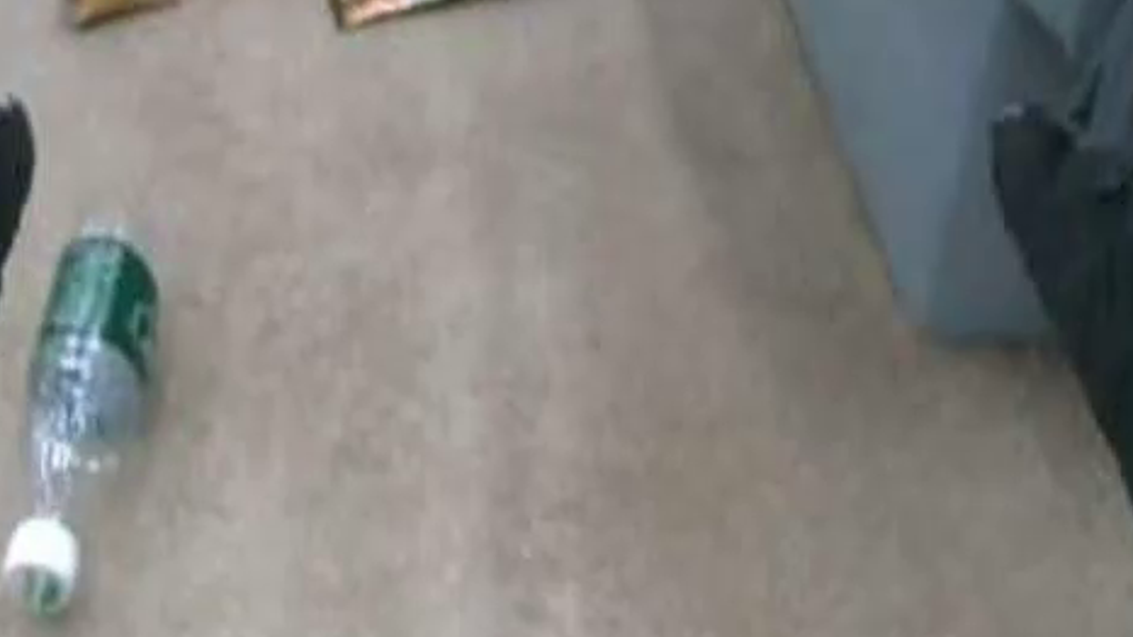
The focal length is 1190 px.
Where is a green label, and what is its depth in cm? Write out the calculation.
Pixel: (100, 295)
Opposite edges: (51, 286), (156, 317)
Size in the image = √((156 − 51)² + (317 − 286)²) = 109 px
True size ≈ 5.5 cm
Distance from the camera = focal length × true size ÷ size in the image = 1190 × 5.5 ÷ 109 = 60.0 cm
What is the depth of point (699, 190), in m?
0.765
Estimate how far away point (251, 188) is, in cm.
77.2
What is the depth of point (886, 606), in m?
0.567
